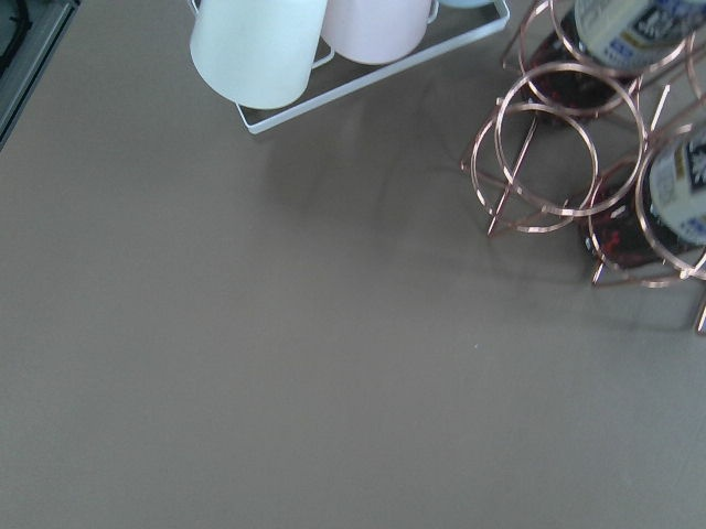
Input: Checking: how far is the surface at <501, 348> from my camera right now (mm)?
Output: 389 mm
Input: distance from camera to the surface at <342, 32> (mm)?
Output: 333 mm
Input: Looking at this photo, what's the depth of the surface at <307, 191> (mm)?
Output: 401 mm
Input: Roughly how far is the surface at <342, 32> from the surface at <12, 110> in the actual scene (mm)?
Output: 280 mm
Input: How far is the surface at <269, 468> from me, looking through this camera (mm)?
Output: 384 mm
